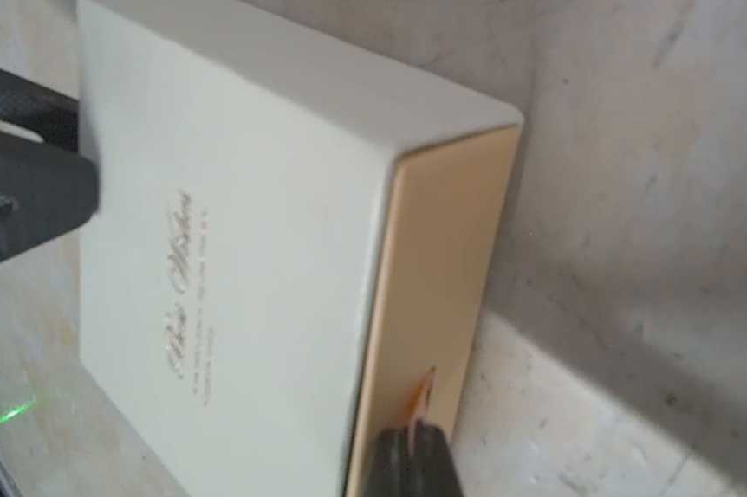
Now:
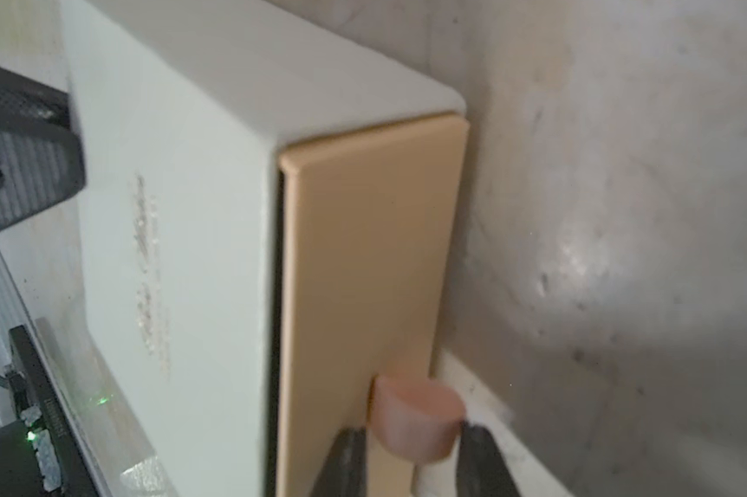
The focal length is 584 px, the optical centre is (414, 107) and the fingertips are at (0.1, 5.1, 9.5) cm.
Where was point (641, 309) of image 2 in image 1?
[744, 362]
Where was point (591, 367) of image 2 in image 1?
[683, 411]
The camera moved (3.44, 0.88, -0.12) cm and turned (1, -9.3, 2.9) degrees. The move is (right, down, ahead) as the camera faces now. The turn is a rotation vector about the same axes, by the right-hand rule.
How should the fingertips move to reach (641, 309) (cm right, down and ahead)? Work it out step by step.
Match in image 1: (744, 362)
Lens distortion: small
Corrected for the turn = (744, 362) rotated by (-1, 9.3, -2.9) degrees = (902, 384)
Parallax in x = 902 − 641 = 261 px
Pixels from centre = 902 − 414 = 488 px
Depth = (focal length × move right − pixels from centre × move ahead) / parallax = (584 × 3.44 − 488 × (-0.12)) / 261 = (2008.96 − (-58.56)) / 261 = 2067.52 / 261 = 7.9 cm
Right of the camera = (x − centre x) × depth / focal length = (641 − 414) × 7.9 / 584 = 3.1 cm
Down from the camera = (y − centre y) × depth / focal length = (309 − 107) × 7.9 / 584 = 2.7 cm
From the fingertips = (right, down, depth) − fingertips = (3.1, 2.7, 7.9) − (0.1, 5.1, 9.5) = (3.0, -2.4, -1.6) cm
Would closing now pinch that exact spot? no
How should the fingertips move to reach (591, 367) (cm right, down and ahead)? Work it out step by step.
Match in image 1: (683, 411)
Lens distortion: small
Corrected for the turn = (683, 411) rotated by (-1, 9.3, -2.9) degrees = (830, 437)
Parallax in x = 830 − 591 = 239 px
Pixels from centre = 830 − 414 = 416 px
Depth = (focal length × move right − pixels from centre × move ahead) / parallax = (584 × 3.44 − 416 × (-0.12)) / 239 = (2008.96 − (-49.92)) / 239 = 2058.88 / 239 = 8.6 cm
Right of the camera ≈ 2.6 cm
Down from the camera ≈ 3.6 cm
From the fingertips = (right, down, depth) − fingertips = (2.6, 3.6, 8.6) − (0.1, 5.1, 9.5) = (2.5, -1.5, -0.9) cm
Would closing now pinch that exact spot? maybe
